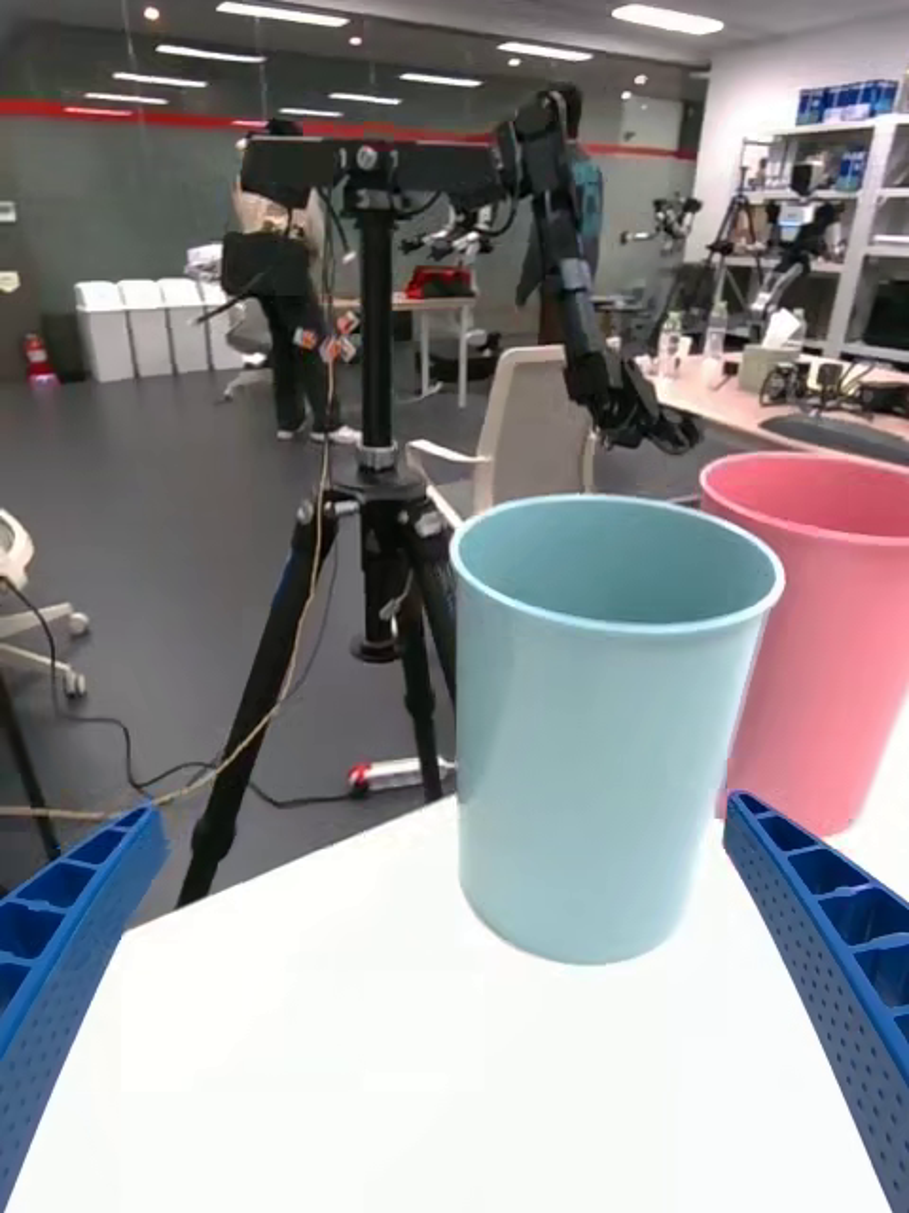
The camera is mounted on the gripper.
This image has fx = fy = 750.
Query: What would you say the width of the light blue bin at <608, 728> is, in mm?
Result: That'd be about 142 mm.
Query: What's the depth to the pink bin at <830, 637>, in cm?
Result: It's roughly 42.7 cm from the lens.
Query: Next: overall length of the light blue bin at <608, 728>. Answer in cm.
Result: About 26.7 cm.
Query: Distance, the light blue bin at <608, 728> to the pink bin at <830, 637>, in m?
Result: approx 0.180 m
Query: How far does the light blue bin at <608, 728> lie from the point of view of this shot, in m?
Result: It's roughly 0.333 m from the lens.
